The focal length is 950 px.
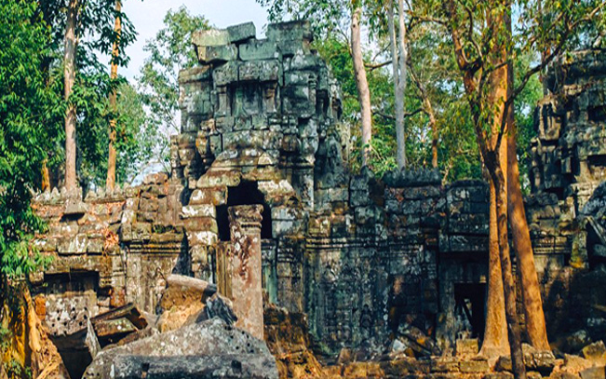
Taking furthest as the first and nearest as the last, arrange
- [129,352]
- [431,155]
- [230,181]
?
[431,155] > [230,181] > [129,352]

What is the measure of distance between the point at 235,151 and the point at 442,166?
564 inches

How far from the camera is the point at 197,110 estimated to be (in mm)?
23939

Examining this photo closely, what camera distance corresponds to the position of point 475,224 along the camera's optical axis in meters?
17.2

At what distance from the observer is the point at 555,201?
17.4 meters

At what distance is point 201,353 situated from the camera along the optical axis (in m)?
10.1

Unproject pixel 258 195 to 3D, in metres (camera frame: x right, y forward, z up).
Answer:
(-0.97, 20.56, -0.12)

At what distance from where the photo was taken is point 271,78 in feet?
75.2

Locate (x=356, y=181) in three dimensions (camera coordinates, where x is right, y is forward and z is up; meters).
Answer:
(1.05, 19.12, 0.17)

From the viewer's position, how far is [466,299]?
69.0 feet

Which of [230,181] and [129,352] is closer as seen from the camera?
[129,352]

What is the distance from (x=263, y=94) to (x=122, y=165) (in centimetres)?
1245

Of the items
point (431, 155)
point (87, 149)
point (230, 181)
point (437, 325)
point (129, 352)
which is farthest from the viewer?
point (431, 155)

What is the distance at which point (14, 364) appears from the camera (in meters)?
11.2

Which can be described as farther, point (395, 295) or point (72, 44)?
point (72, 44)

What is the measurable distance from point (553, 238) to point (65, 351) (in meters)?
9.02

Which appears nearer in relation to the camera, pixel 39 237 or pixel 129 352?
pixel 129 352

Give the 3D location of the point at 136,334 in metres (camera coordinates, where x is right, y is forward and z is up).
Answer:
(-2.02, 11.49, -1.76)

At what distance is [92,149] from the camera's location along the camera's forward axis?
25019mm

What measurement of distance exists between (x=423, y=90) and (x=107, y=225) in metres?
17.5

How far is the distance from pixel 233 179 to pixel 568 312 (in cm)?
782

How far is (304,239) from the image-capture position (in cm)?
1826

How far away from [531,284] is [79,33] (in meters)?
16.4
